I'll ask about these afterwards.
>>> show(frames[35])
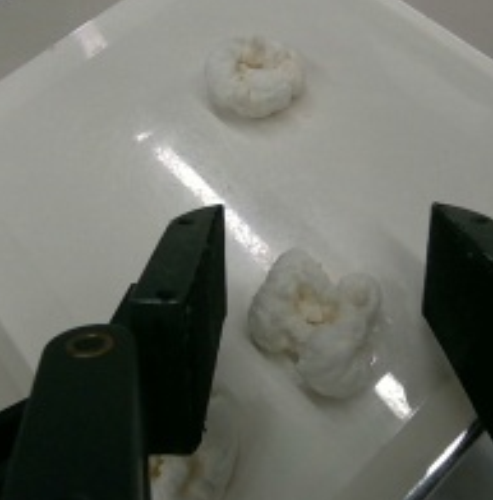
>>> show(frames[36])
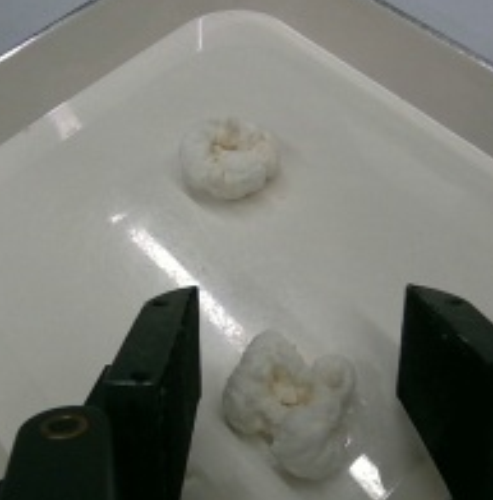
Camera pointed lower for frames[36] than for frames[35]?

No

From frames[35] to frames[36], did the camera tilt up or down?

Up

